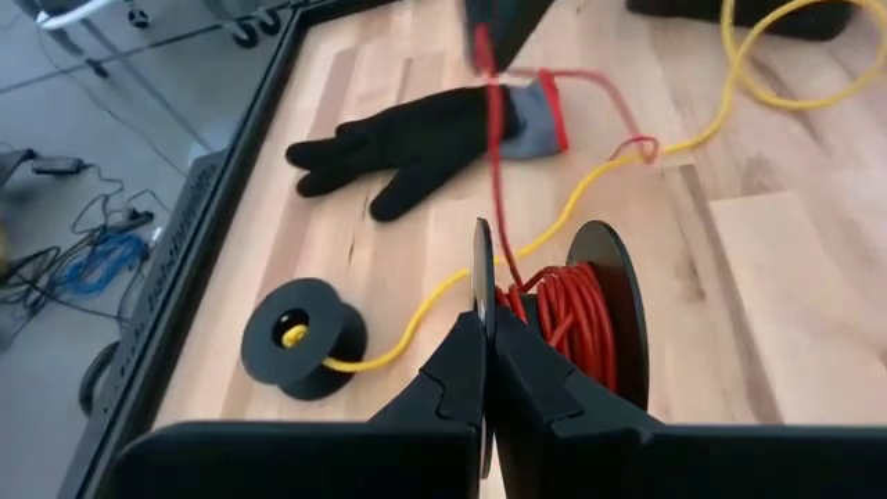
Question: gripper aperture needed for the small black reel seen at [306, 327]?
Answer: 72 millimeters.

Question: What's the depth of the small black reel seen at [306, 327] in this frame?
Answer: 262 millimeters.

